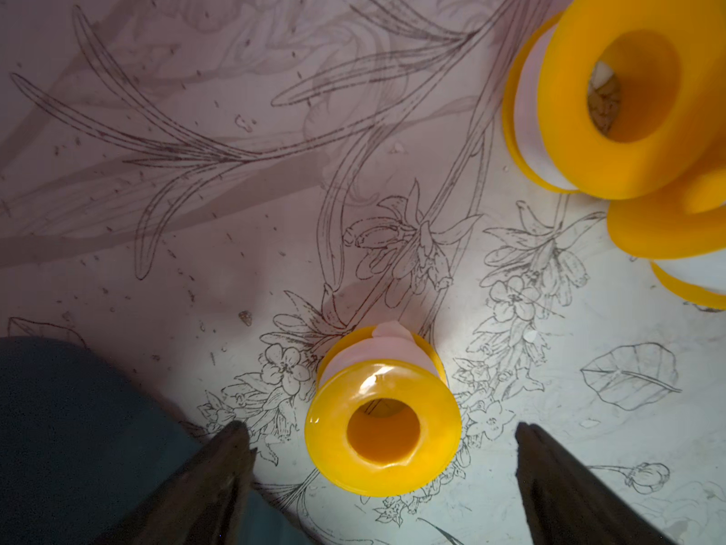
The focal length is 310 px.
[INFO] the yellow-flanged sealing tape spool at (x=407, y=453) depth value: 11 cm.
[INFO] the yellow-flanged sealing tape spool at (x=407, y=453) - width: 5 cm.
